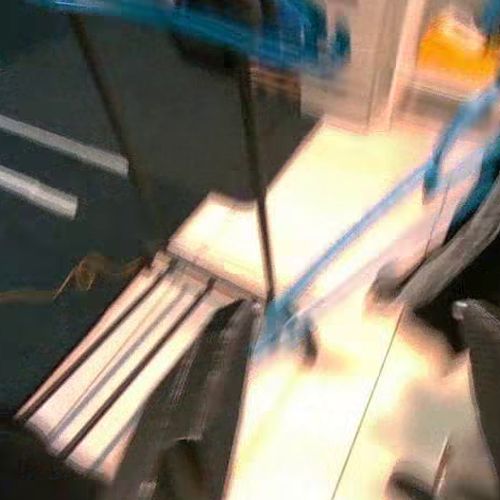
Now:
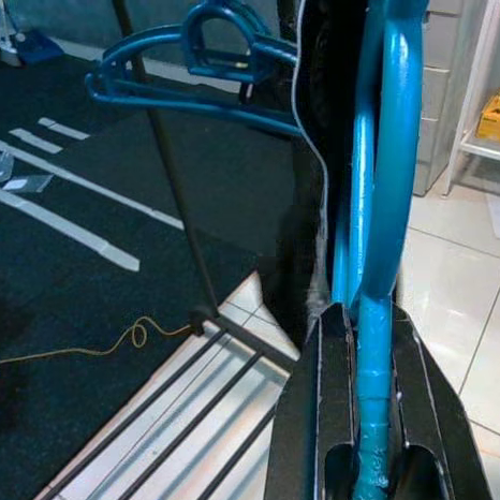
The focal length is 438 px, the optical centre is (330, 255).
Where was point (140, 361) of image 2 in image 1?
[88, 302]
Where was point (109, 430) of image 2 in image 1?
[65, 369]
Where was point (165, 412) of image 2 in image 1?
[121, 347]
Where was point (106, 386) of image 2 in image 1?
[56, 329]
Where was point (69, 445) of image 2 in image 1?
[23, 386]
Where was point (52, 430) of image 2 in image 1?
[2, 374]
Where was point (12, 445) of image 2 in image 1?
out of view
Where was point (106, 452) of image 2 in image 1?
[64, 388]
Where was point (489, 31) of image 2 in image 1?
out of view
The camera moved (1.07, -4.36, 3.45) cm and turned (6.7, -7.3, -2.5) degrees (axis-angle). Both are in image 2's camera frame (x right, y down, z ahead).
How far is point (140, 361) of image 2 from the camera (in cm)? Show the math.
In image 1: (88, 302)
Lens distortion: small
With the camera's turn undone = (88, 302) rotated by (-6.7, 7.3, 2.5) degrees = (150, 341)
Parallax in y = 341 - 361 = -20 px
Pixels from centre = 341 - 255 = 86 px
Depth = (focal length × move down - pixels from centre × move ahead) / parallax = (438 × (-4.36) - 86 × 3.45) / (-20) = (-1909.68 - 296.7) / (-20) = -2206.38 / (-20) = 110.3 cm
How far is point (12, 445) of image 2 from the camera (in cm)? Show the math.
In image 1: out of view, so can't triangulate
Depth by eye ≈ 90.1 cm
